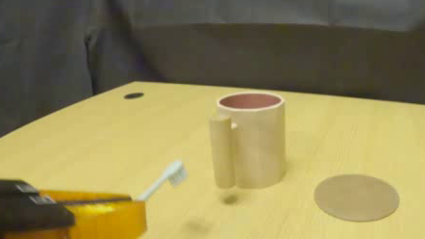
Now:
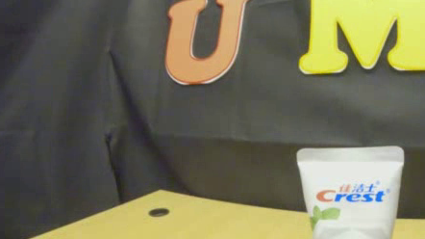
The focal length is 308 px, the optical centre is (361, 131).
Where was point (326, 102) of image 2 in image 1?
out of view
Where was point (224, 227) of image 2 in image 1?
[194, 101]
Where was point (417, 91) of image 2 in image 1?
out of view
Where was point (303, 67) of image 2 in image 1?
out of view
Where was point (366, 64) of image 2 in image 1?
out of view
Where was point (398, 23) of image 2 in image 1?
out of view
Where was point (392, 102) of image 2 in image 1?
out of view
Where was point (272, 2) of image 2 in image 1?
out of view
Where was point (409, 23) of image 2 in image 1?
out of view
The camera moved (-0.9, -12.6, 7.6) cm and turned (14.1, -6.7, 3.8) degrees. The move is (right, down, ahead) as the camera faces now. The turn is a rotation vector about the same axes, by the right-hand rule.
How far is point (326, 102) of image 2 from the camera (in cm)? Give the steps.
Match in image 1: out of view, so can't triangulate
Depth ≈ 65.2 cm
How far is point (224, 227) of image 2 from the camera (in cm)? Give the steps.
Match in image 1: (194, 101)
Lens distortion: too large to triangulate
Depth ≈ 56.8 cm
